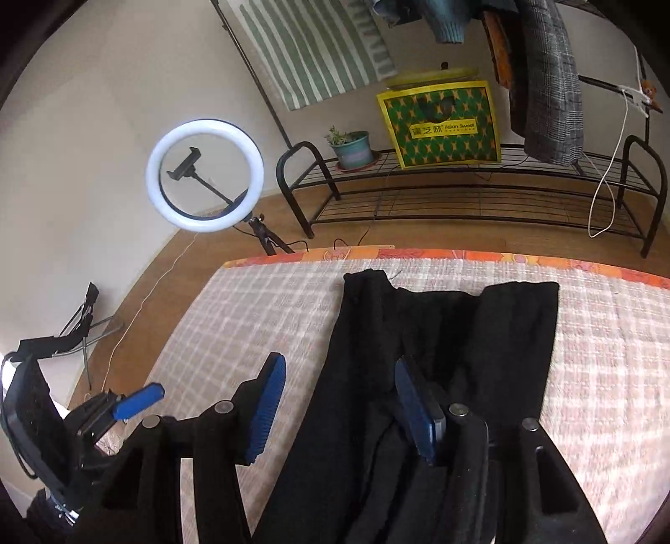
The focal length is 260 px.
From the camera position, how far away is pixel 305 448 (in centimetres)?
22.9

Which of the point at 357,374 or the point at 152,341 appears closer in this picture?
the point at 357,374

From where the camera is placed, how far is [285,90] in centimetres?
71.0

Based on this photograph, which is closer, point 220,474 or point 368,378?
point 220,474

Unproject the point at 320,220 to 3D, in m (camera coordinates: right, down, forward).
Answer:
(-0.076, -0.313, 1.138)

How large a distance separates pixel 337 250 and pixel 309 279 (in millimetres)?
76

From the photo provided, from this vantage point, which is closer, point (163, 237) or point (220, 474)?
point (220, 474)

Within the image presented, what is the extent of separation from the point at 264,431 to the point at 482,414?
200mm

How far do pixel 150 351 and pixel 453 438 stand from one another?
4.988ft

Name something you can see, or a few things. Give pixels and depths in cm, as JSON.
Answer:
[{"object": "black trousers", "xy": [440, 355], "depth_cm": 24.3}]

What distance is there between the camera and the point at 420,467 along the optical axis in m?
0.177

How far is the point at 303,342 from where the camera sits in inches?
13.89

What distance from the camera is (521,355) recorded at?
202 mm

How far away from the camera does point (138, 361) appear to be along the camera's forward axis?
1.100 meters

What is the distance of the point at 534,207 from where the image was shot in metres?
0.726

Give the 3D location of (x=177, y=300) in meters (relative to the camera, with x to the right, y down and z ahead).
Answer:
(-0.945, 0.067, 1.306)

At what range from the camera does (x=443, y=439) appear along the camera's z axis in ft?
0.211

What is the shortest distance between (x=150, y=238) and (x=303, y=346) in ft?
8.787
